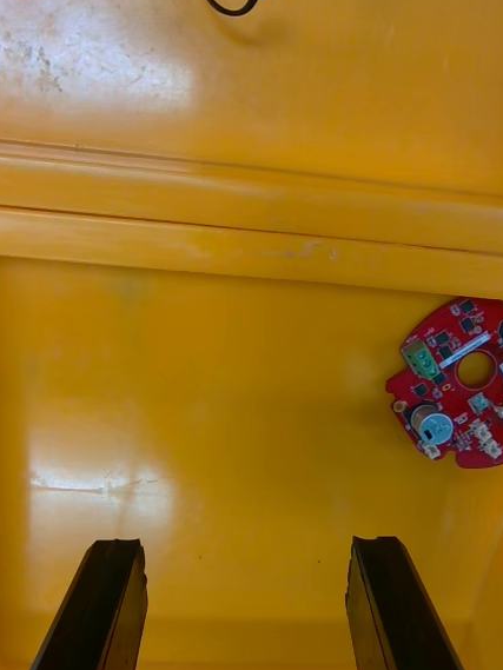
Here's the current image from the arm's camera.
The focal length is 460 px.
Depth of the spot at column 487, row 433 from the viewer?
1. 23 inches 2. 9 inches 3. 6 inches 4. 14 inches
2
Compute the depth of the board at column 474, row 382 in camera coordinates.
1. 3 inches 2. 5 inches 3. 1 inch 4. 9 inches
4
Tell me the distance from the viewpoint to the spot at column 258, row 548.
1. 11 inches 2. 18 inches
1
